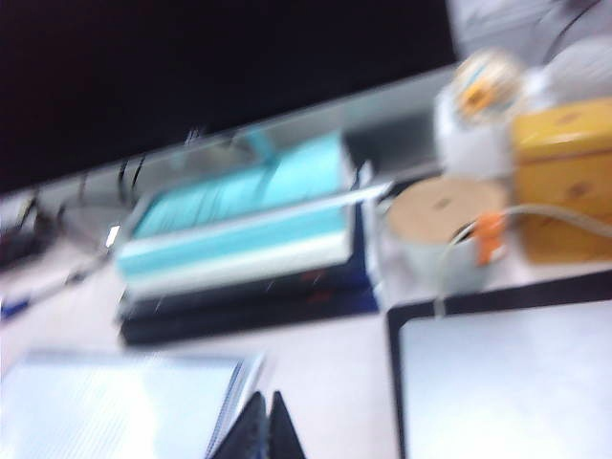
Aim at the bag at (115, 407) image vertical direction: Down
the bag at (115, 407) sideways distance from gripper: Left by 185mm
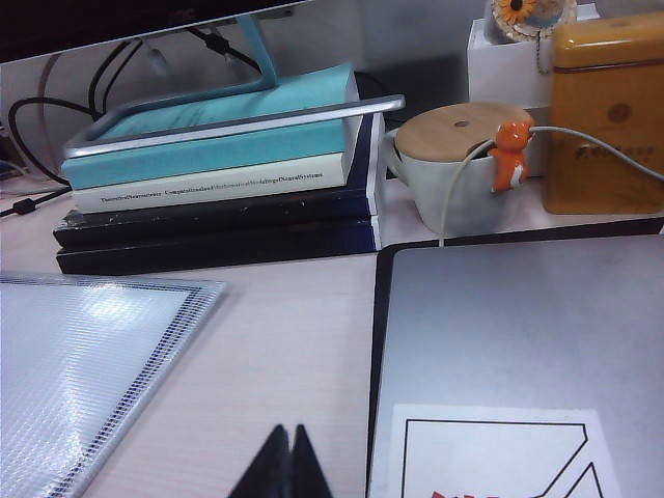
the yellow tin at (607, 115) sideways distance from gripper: Right by 190mm
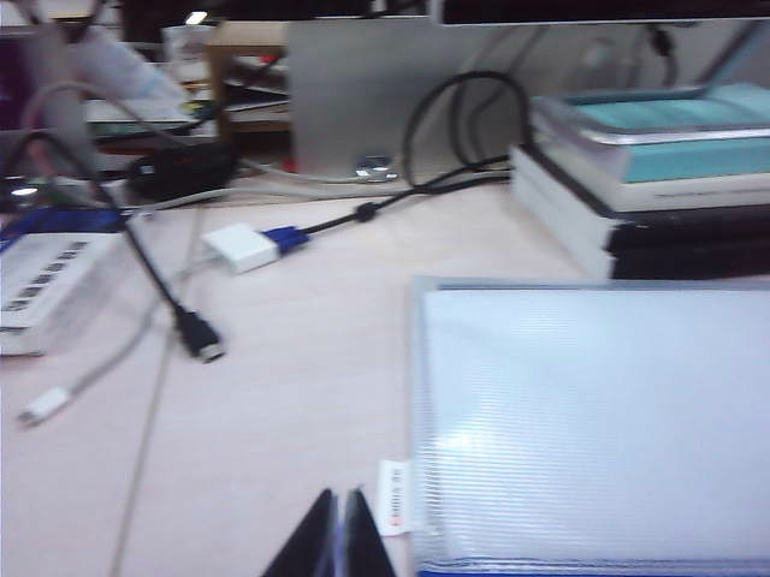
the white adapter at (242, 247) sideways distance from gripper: Left by 121mm
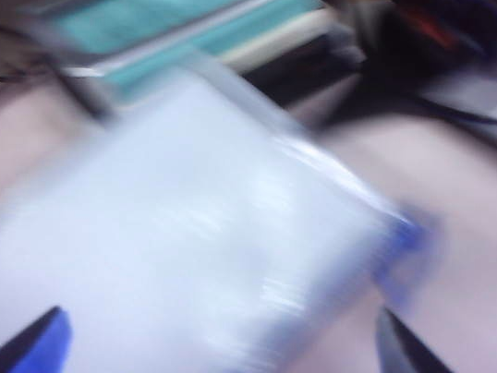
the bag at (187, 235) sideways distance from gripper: Left by 53mm
